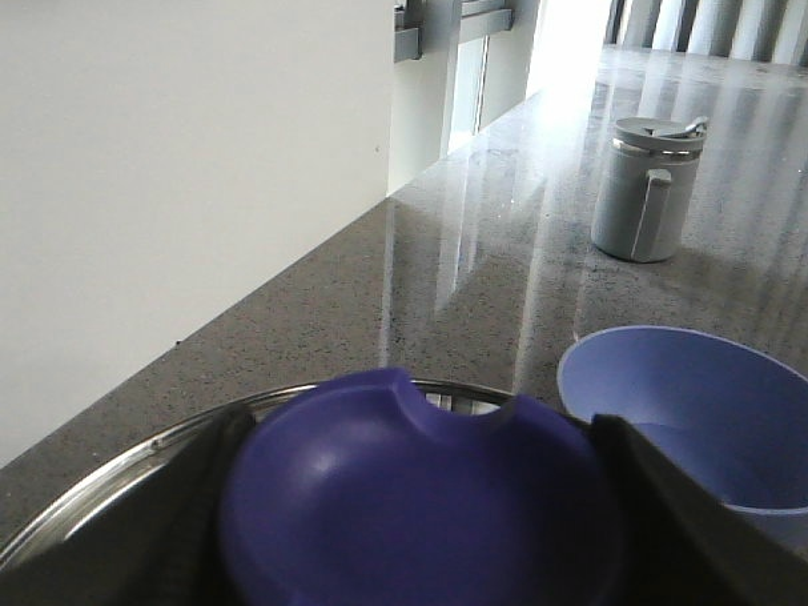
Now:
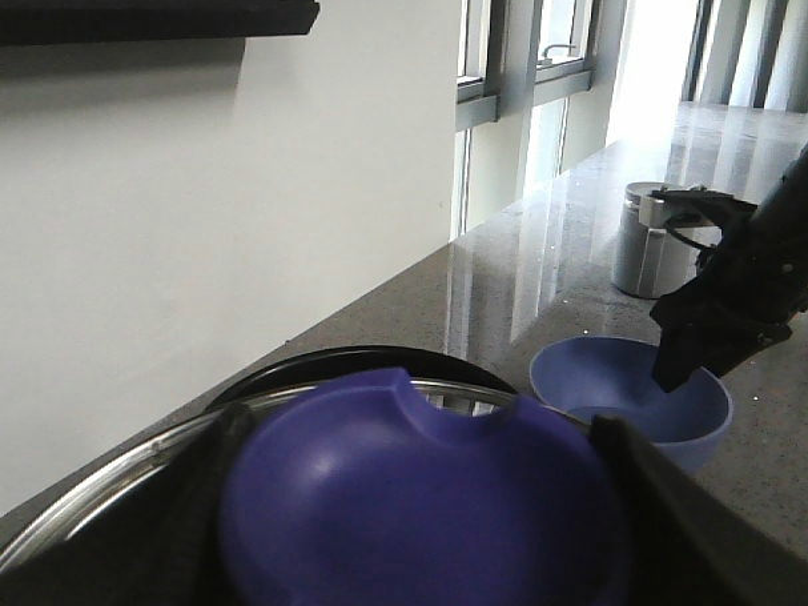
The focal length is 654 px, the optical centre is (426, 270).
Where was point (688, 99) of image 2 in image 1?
[612, 41]
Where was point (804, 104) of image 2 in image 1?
[726, 49]
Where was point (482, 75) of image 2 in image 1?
[402, 2]
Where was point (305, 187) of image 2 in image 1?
[194, 114]
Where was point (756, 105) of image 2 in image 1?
[679, 49]
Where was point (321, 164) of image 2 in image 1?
[217, 81]
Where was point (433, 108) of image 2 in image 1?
[368, 16]
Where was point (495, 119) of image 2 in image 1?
[418, 55]
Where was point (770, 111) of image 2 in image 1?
[695, 55]
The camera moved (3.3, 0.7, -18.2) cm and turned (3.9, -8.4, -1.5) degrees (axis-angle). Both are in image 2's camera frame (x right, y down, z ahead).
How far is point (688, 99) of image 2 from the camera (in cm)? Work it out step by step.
Same point in image 1: (612, 41)
Lens distortion: small
Without the rotation = (612, 41) rotated by (-3.9, 8.4, 1.5) degrees = (721, 85)
Parallax in x = 721 - 688 = 33 px
Pixels from centre = 721 - 426 = 295 px
Depth = (focal length * move right - pixels from centre * move ahead) / parallax = (654 * 3.3 - 295 * (-18.2)) / 33 = (2158.2 - (-5369)) / 33 = 7527.2 / 33 = 228.1 cm
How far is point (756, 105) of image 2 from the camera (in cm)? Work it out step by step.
Same point in image 1: (679, 49)
Lens distortion: small
Without the rotation = (679, 49) rotated by (-3.9, 8.4, 1.5) degrees = (796, 92)
Parallax in x = 796 - 756 = 40 px
Pixels from centre = 796 - 426 = 370 px
Depth = (focal length * move right - pixels from centre * move ahead) / parallax = (654 * 3.3 - 370 * (-18.2)) / 40 = (2158.2 - (-6734)) / 40 = 8892.2 / 40 = 222.3 cm
